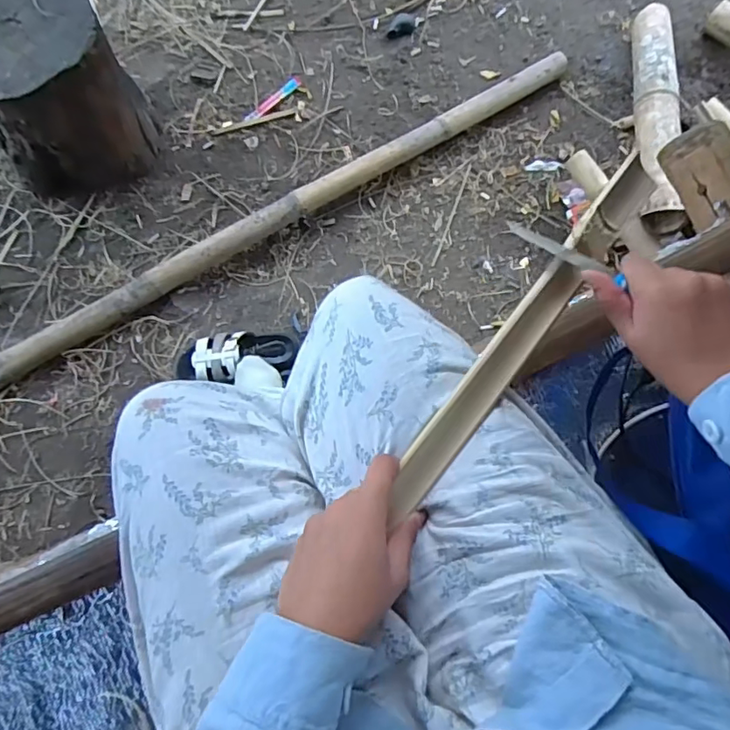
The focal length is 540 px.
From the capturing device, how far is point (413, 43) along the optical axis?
1.263 m

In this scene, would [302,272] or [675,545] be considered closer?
[675,545]

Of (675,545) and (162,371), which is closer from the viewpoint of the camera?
(675,545)

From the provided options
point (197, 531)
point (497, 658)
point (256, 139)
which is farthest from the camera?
point (256, 139)

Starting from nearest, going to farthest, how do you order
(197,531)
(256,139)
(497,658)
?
(497,658), (197,531), (256,139)

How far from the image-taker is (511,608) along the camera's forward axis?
363mm

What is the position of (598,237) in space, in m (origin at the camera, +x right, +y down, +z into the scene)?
(0.183, -0.101, 0.425)

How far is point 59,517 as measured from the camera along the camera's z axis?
1.053m

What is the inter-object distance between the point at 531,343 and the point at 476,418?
0.073 metres

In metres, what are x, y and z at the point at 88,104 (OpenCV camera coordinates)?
(-0.510, -0.481, 0.965)

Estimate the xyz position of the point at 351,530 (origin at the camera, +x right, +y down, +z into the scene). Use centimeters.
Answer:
(-0.9, 10.7, 35.3)

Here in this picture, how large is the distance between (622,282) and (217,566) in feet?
1.188

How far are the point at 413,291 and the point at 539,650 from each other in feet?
2.953

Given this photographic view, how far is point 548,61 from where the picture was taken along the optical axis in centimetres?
119.8

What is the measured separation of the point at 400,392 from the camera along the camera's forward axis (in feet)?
1.343

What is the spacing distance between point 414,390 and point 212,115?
1100 millimetres

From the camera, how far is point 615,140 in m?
1.216

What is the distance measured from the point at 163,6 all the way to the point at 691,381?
1.464 meters

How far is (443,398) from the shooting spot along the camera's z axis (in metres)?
0.408

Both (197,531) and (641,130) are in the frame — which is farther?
(641,130)

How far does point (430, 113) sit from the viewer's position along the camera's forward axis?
4.086ft

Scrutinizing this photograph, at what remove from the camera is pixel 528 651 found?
1.137 ft

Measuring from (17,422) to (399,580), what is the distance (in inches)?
39.80
